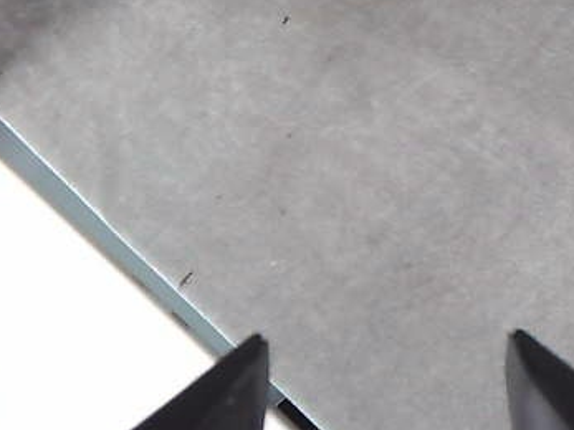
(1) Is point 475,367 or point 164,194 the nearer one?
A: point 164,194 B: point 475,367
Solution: B
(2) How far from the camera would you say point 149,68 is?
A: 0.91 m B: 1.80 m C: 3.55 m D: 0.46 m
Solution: D
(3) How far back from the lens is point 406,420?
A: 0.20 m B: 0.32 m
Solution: B
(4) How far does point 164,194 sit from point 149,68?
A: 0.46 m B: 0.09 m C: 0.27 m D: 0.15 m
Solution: B
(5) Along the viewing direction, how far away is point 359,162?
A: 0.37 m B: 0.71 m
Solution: A
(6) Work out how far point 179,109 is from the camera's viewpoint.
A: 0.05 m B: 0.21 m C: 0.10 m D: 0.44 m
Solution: D
